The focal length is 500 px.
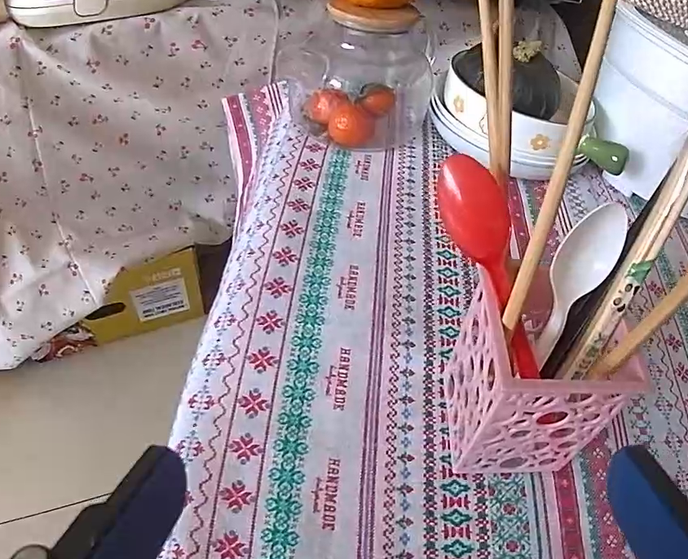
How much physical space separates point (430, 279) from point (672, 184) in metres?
0.19

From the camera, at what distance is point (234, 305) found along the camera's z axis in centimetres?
31.9

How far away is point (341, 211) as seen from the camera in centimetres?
38.9

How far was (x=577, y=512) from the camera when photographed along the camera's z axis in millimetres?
239

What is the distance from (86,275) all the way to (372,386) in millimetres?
388

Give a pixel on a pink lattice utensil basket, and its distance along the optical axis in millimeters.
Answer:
(540, 416), 208 millimeters

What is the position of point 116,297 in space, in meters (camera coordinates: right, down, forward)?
(-0.291, 0.020, 0.592)

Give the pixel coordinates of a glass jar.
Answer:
[360, 82]

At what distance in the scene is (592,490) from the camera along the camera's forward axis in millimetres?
248

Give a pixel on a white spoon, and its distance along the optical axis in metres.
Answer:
(588,253), 0.219 metres

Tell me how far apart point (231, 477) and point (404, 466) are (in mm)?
93

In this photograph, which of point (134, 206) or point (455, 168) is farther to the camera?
point (134, 206)

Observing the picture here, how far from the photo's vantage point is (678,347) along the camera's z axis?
0.33 m

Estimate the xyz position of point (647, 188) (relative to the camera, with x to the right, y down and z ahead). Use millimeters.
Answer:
(300, -96, 430)

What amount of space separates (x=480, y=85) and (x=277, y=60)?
0.817 ft

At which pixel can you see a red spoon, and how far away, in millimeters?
[474,213], 180 millimeters

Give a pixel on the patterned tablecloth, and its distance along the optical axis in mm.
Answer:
(336, 530), 229 mm

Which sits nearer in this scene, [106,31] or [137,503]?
[137,503]

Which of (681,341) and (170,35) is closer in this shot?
(681,341)

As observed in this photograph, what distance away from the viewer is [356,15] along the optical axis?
374 millimetres

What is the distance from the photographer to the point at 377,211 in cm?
39.3

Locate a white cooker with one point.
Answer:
(680, 120)

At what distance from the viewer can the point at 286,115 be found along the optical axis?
0.49 meters
